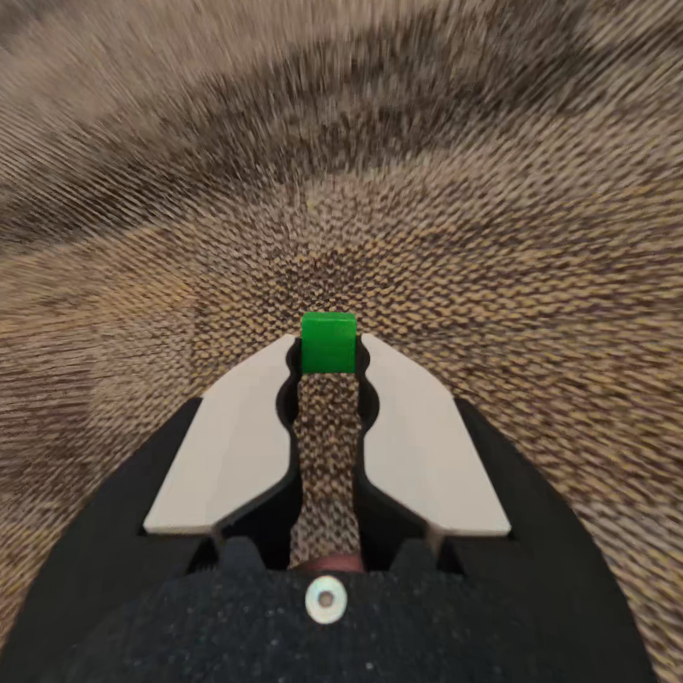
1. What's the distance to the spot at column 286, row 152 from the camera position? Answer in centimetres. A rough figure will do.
31
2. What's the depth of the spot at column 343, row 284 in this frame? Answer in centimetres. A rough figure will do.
27
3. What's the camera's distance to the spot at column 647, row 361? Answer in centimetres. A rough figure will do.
21
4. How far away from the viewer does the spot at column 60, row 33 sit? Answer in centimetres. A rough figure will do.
44
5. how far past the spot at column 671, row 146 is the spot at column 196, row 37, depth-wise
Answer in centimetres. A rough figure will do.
14
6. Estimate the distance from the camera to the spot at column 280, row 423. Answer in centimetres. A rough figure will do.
8
